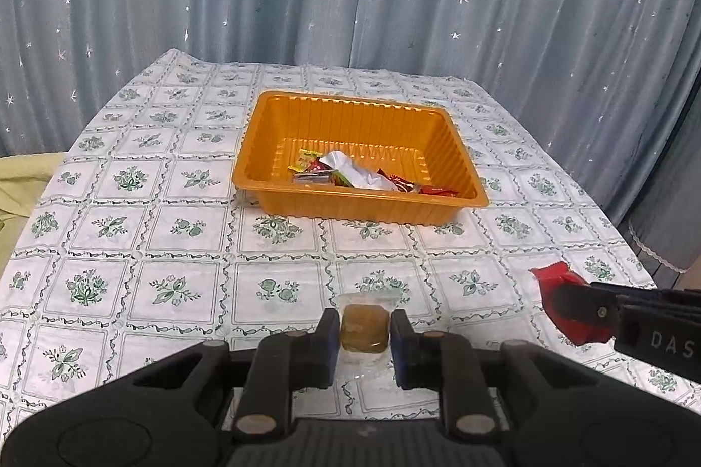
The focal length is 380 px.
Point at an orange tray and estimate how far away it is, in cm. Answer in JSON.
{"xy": [414, 143], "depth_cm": 54.8}
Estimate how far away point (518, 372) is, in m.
0.08
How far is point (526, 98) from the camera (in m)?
1.04
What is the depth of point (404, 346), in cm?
10.1
